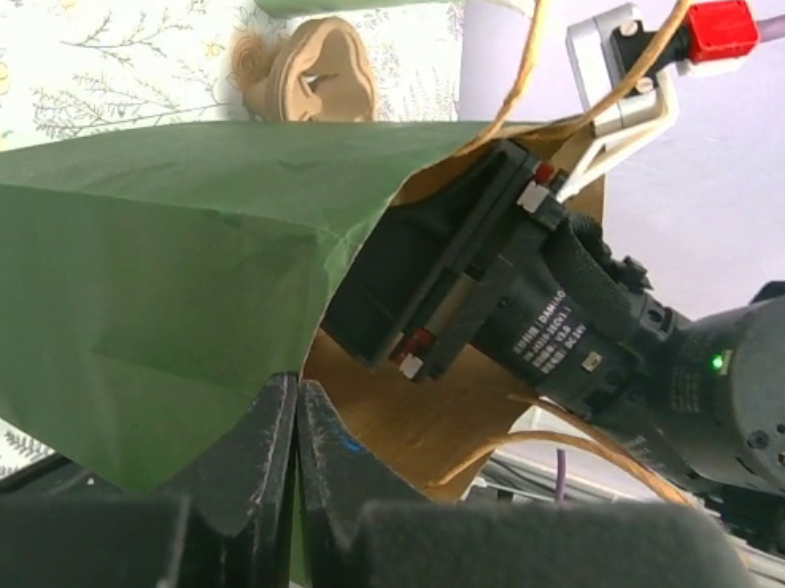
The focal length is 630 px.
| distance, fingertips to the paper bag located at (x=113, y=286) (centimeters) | 9.1 |
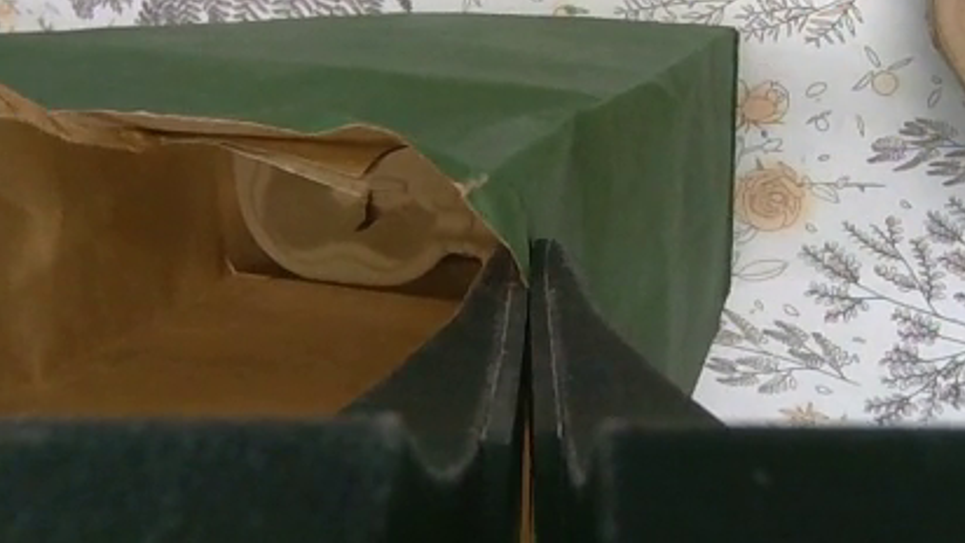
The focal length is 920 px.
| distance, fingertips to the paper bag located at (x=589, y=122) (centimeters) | 3.4 |
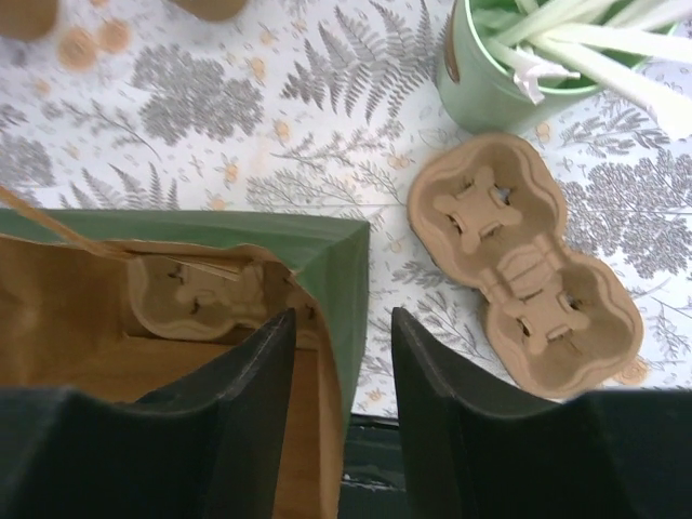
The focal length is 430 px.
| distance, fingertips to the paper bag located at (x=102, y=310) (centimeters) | 27.1 |
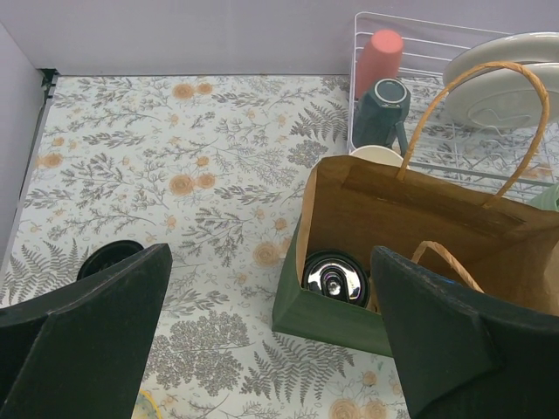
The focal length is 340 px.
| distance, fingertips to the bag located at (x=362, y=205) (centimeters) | 20.2 |
